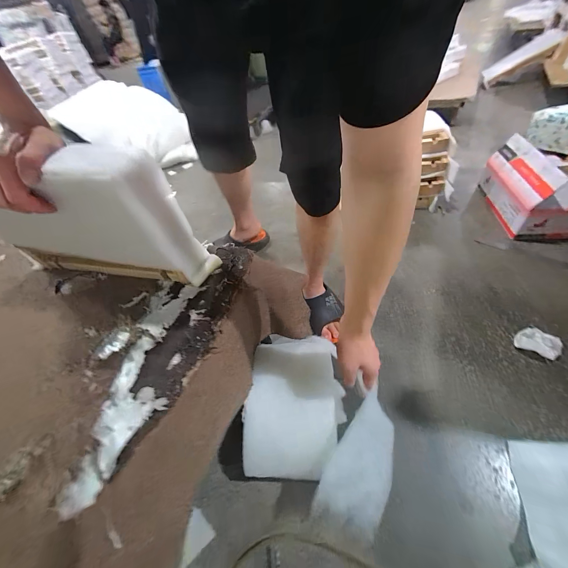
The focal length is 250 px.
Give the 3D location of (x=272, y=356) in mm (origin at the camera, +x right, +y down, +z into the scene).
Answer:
(-25, 157, 547)

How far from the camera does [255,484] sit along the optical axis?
1.798 ft

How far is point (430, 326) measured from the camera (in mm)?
710

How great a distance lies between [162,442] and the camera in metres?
0.292

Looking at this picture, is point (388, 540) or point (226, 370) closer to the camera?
point (226, 370)

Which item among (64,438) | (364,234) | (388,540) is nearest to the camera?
(364,234)

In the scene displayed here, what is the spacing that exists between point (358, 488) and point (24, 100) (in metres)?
0.765

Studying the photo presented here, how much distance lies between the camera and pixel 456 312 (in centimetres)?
72.6

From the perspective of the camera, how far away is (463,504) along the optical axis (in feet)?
1.564

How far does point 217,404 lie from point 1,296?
1.633ft

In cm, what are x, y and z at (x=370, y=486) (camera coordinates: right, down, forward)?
(15.8, 37.2, 46.7)

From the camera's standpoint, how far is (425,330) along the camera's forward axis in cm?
70.6

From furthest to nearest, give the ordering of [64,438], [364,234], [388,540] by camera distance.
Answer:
[388,540], [64,438], [364,234]

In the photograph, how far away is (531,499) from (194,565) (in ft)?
2.014

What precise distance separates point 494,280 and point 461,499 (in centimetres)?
59.6

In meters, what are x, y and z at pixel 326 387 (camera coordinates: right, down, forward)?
(0.083, 0.207, 0.504)

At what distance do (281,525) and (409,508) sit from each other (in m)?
0.247

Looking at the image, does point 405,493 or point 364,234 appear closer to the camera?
point 364,234

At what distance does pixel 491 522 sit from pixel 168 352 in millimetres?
634

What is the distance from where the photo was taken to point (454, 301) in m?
0.751

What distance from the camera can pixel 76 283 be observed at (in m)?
0.489

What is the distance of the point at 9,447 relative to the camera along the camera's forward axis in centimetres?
30.0
